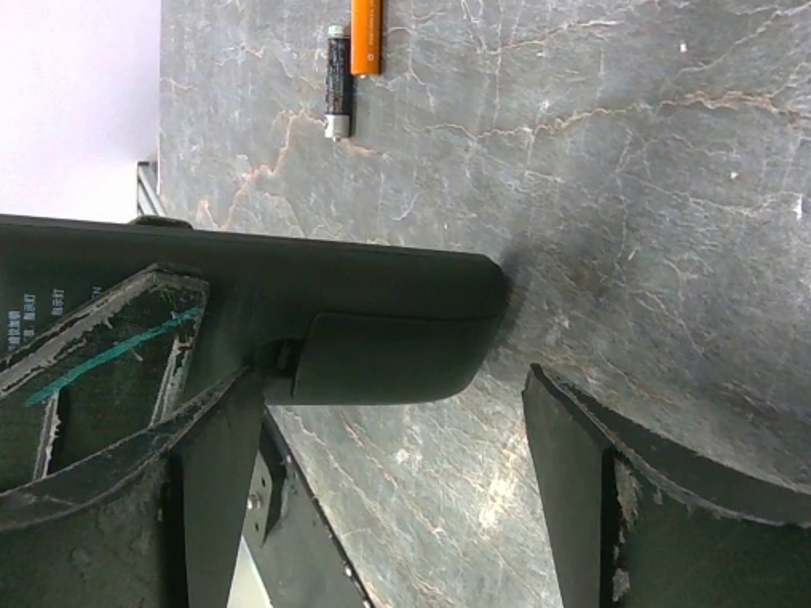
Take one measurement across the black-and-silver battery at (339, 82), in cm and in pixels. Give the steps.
Physical size ≈ 4.1 cm
Edge pixels: (339, 26), (339, 138)
Size in the image = 138 - 26 = 112 px
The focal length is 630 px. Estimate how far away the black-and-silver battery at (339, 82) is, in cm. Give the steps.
Depth = focal length × physical size / size in the image = 630 × 4.1 / 112 = 23.1 cm
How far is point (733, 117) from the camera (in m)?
0.122
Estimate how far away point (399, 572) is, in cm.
25.6
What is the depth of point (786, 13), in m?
0.111
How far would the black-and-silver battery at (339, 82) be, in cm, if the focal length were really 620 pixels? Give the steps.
Depth = focal length × physical size / size in the image = 620 × 4.1 / 112 = 22.7 cm
